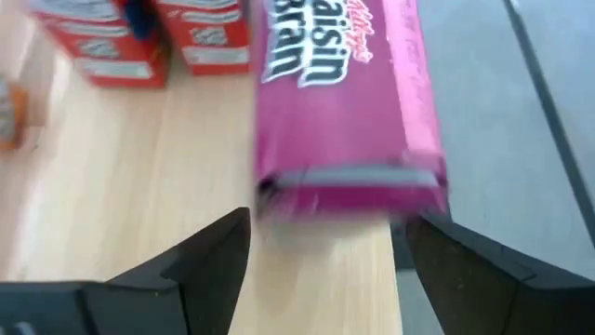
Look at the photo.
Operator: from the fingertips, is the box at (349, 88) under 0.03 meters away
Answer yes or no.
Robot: No
